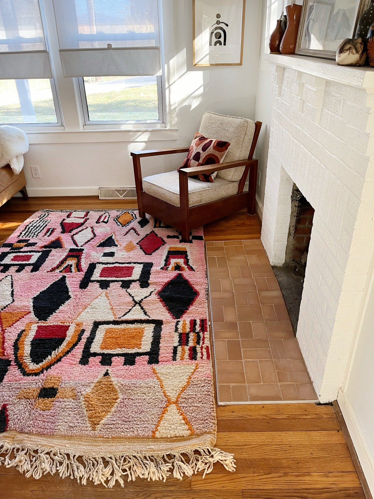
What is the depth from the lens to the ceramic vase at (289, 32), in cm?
196.5
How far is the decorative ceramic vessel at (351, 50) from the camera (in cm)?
122.8
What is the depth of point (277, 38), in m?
2.13
